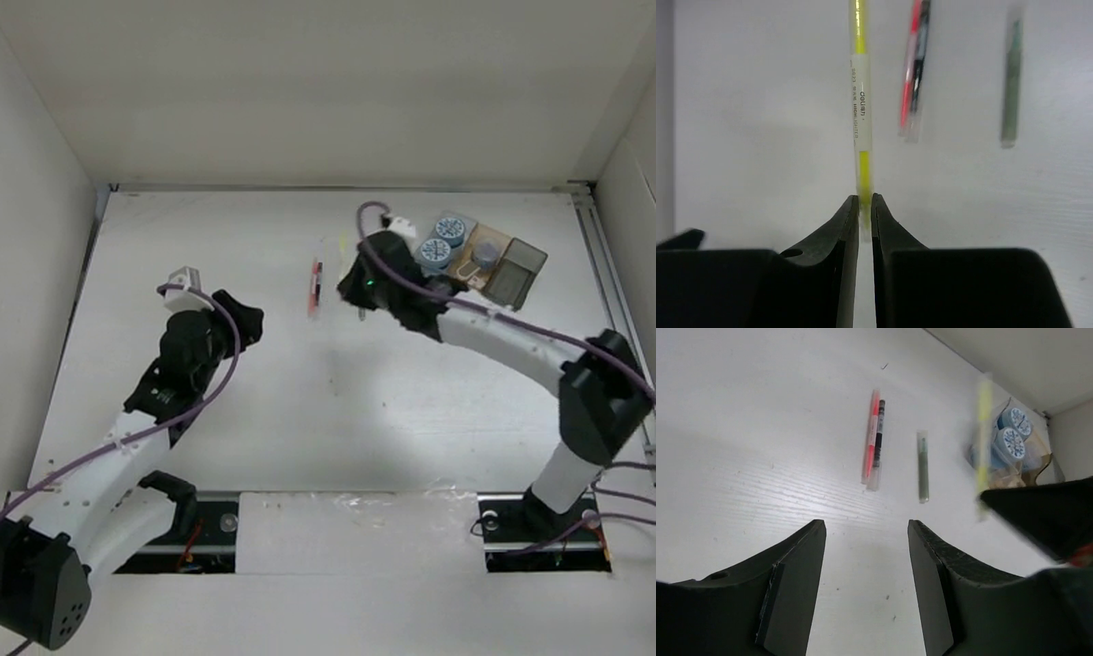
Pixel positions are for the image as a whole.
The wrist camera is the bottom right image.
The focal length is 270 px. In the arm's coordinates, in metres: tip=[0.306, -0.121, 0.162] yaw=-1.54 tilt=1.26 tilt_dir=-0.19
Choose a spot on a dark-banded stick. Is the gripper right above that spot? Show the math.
Dark-banded stick: at (879, 441)
Going straight down, the gripper lands at: (784, 550)
Offset right in the image ≈ 0.113 m
Offset up in the image ≈ 0.157 m
Image right, in the arm's axes = (cos(yaw), sin(yaw)) = (cos(-1.54), sin(-1.54)) = (0.031, -1.000)
Image up, in the arm's axes = (-sin(yaw), cos(yaw)) = (1.000, 0.031)
Move = offset right × image right + offset up × image up = 0.113 × (0.031, -1.000) + 0.157 × (1.000, 0.031) = (0.161, -0.108) m
Target = tip + move = (0.306, -0.121) + (0.161, -0.108) = (0.467, -0.229) m
Distance to move = √(0.161² + (-0.108)²) = 0.194 m
Lined up (within 0.02 m)? 0.194 ≥ 0.02, so no
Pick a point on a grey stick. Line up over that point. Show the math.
Grey stick: at (923, 464)
Going straight down, the gripper lands at: (784, 550)
Offset right in the image ≈ 0.203 m
Offset up in the image ≈ 0.145 m
Image right, in the arm's axes = (cos(yaw), sin(yaw)) = (cos(-1.54), sin(-1.54)) = (0.031, -1.000)
Image up, in the arm's axes = (-sin(yaw), cos(yaw)) = (1.000, 0.031)
Move = offset right × image right + offset up × image up = 0.203 × (0.031, -1.000) + 0.145 × (1.000, 0.031) = (0.151, -0.199) m
Target = tip + move = (0.306, -0.121) + (0.151, -0.199) = (0.457, -0.320) m
Distance to move = √(0.151² + (-0.199)²) = 0.250 m
Already lined up (within 0.02 m)? 0.250 ≥ 0.02, so no
